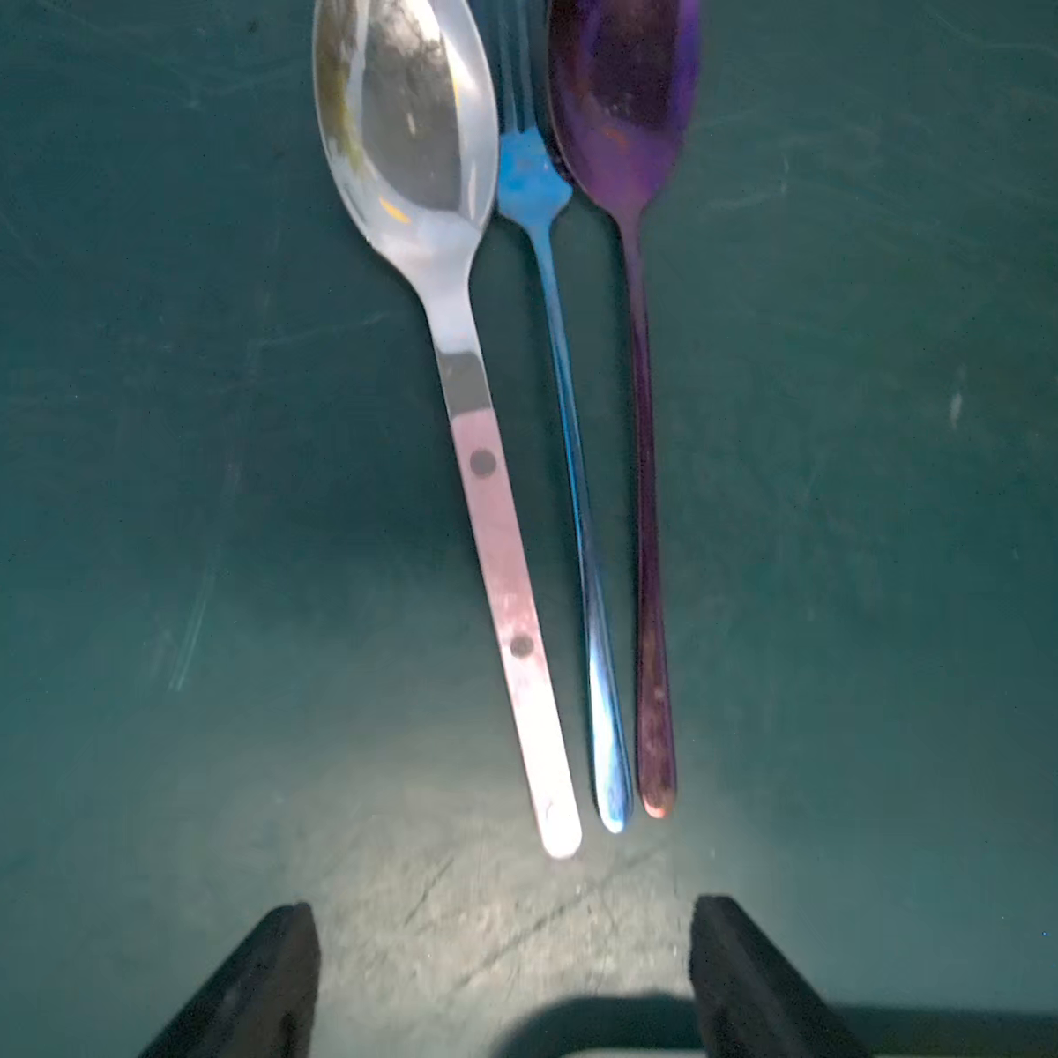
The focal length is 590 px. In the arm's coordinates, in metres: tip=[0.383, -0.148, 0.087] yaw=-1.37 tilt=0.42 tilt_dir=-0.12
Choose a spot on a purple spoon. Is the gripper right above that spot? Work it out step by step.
Purple spoon: at (625, 46)
Spot straight below the gripper: (471, 731)
Error right in the image ≈ 0.042 m
Error up in the image ≈ 0.173 m
Image right, in the arm's axes = (cos(yaw), sin(yaw)) = (cos(-1.37), sin(-1.37)) = (0.199, -0.980)
Image up, in the arm's axes = (-sin(yaw), cos(yaw)) = (0.980, 0.199)
Move = error right * image right + error up * image up = 0.042 * (0.199, -0.980) + 0.173 * (0.980, 0.199) = (0.178, -0.007) m
New position = tip + move = (0.383, -0.148) + (0.178, -0.007) = (0.561, -0.155) m
Length of the move = sqrt(0.178^2 + (-0.007)^2) = 0.178 m
Lined up (within 0.02 m)? 0.178 >= 0.02, so no
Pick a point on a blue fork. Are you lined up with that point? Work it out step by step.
Blue fork: at (531, 185)
Spot straight below the gripper: (471, 731)
Error right in the image ≈ 0.017 m
Error up in the image ≈ 0.138 m
Image right, in the arm's axes = (cos(yaw), sin(yaw)) = (cos(-1.37), sin(-1.37)) = (0.199, -0.980)
Image up, in the arm's axes = (-sin(yaw), cos(yaw)) = (0.980, 0.199)
Move = error right * image right + error up * image up = 0.017 * (0.199, -0.980) + 0.138 * (0.980, 0.199) = (0.139, 0.011) m
New position = tip + move = (0.383, -0.148) + (0.139, 0.011) = (0.522, -0.137) m
Length of the move = sqrt(0.139^2 + 0.011^2) = 0.139 m
Lined up (within 0.02 m)? 0.139 >= 0.02, so no
